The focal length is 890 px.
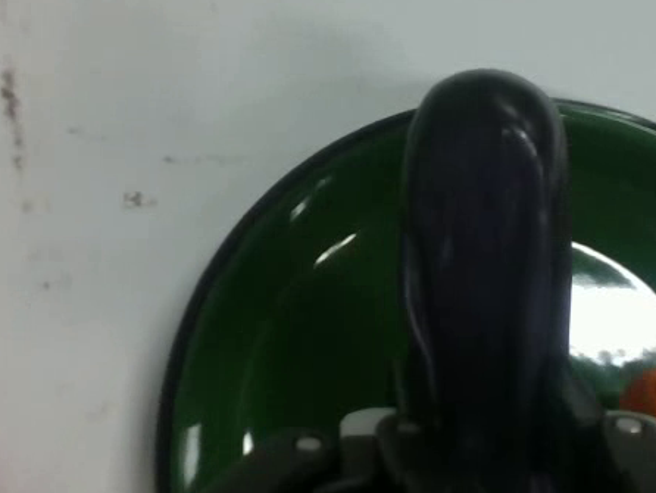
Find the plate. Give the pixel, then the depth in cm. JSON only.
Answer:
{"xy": [265, 373], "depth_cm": 28.7}

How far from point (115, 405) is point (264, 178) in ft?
0.29

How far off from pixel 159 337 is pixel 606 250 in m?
0.15

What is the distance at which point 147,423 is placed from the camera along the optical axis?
29.3 cm

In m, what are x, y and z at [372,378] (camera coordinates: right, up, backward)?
(0.015, -0.043, -0.288)

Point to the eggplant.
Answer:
(484, 268)

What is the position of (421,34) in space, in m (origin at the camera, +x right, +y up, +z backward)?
(0.033, 0.076, -0.317)

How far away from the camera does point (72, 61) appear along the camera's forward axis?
12.26 inches

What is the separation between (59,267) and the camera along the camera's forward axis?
0.30 meters

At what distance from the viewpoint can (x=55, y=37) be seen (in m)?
0.31

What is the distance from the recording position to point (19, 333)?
0.30m

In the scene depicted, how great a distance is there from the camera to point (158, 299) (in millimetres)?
299

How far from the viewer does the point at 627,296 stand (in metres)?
0.29

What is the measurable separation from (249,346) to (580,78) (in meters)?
0.15

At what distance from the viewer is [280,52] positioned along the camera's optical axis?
0.31 meters

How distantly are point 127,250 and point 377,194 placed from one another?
0.09 m
